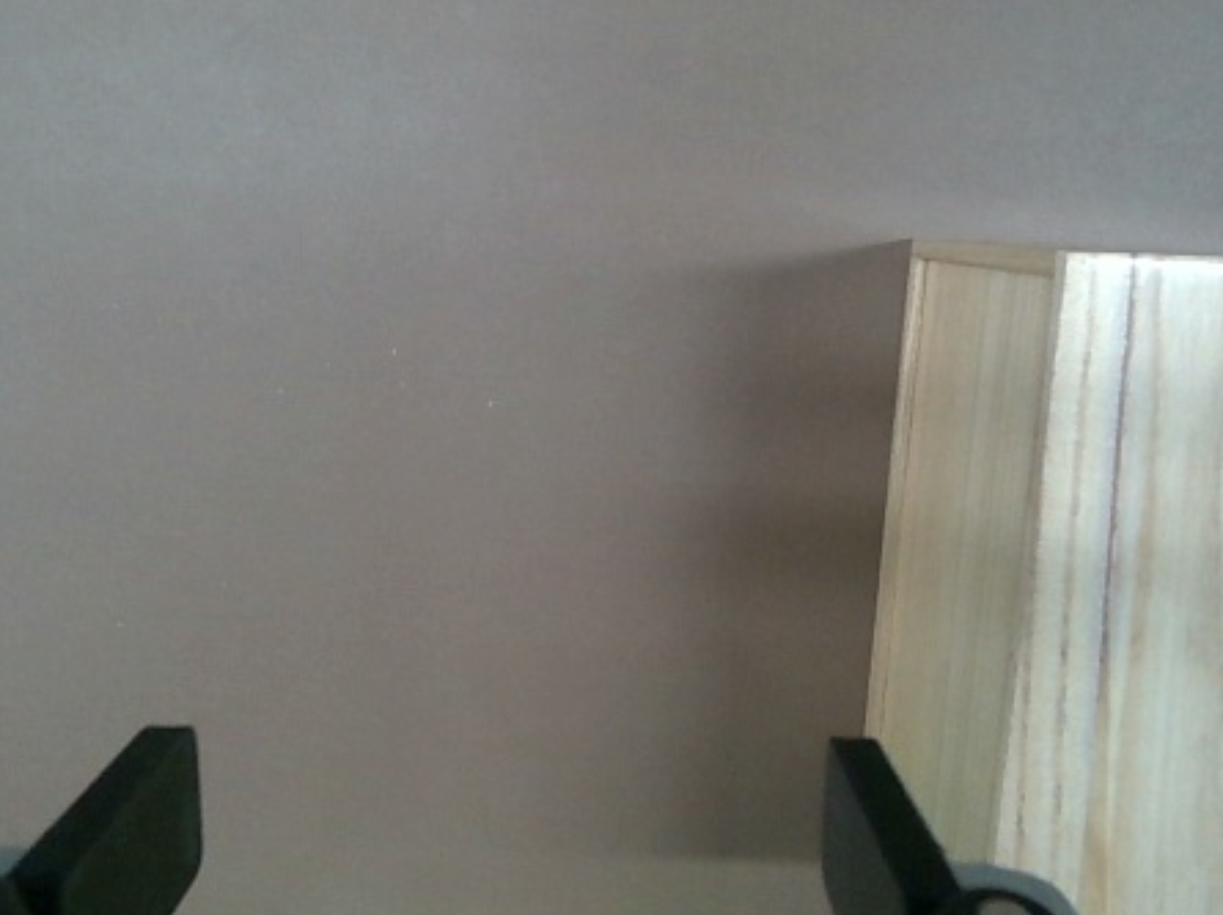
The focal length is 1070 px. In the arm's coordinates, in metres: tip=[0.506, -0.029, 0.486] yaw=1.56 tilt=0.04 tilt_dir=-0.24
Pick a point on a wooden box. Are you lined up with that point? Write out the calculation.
Wooden box: pixel (1161, 658)
Spot straight below the gripper: (570, 399)
Offset right in the picture ~ 0.257 m
Offset up in the picture ~ -0.091 m
Picture right, in the arm's axes = (cos(yaw), sin(yaw)) = (cos(1.56), sin(1.56)) = (0.011, 1.000)
Picture up, in the arm's axes = (-sin(yaw), cos(yaw)) = (-1.000, 0.011)
Move = offset right * picture right + offset up * picture up = 0.257 * (0.011, 1.000) + (-0.091) * (-1.000, 0.011) = (0.094, 0.256) m
Target = tip + move = (0.506, -0.029) + (0.094, 0.256) = (0.600, 0.227) m
Length of the move = sqrt(0.094**2 + 0.256**2) = 0.273 m
Lined up (within 0.02 m)? 0.273 >= 0.02, so no
